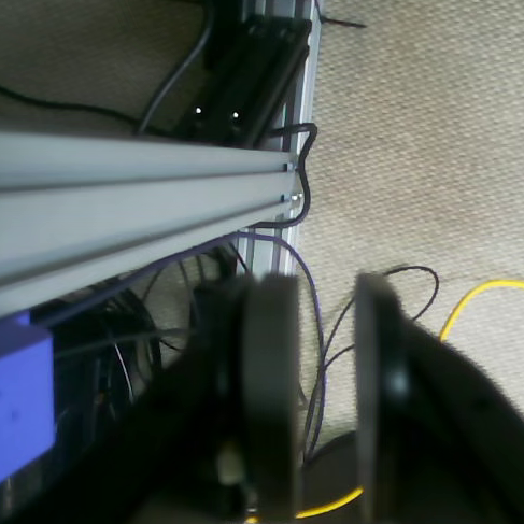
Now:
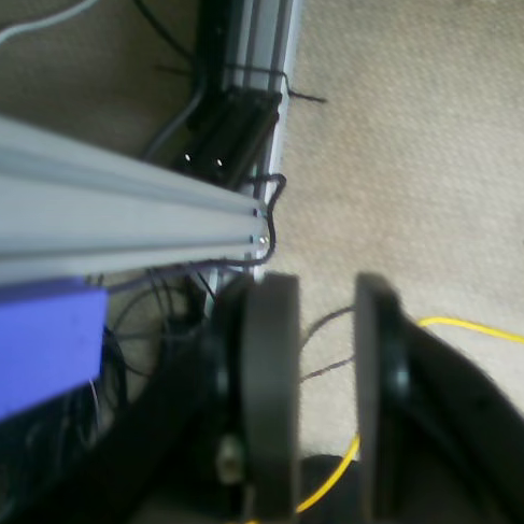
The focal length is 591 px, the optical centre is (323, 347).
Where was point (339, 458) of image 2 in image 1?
hidden
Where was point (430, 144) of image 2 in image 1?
[490, 72]
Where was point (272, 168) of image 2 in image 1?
[304, 112]
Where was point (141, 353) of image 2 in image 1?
[173, 321]
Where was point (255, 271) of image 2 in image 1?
[287, 237]
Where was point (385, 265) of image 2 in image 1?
[436, 219]
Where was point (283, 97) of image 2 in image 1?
[313, 25]
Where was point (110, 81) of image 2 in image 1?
[118, 18]
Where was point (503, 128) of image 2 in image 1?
out of view
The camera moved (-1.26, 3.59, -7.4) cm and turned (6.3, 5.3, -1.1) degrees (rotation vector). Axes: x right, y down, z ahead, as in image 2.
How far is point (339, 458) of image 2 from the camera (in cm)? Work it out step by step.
In image 1: hidden, so can't triangulate
Depth ≈ 78.6 cm
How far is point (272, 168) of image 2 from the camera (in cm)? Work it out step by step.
In image 1: (304, 112)
Lens distortion: small
Corrected for the turn = (304, 112) rotated by (-6.3, -5.3, 1.1) degrees = (254, 182)
Disparity in x = 254 − 272 = -18 px
Pixels from centre = 254 − 323 = -69 px
Depth = (focal length × move right − pixels from centre × move ahead) / disparity = (591 × (-1.26) − (-69) × (-7.4)) / (-18) = (-744.66 − 510.6) / (-18) = -1255.26 / (-18) = 69.7 cm
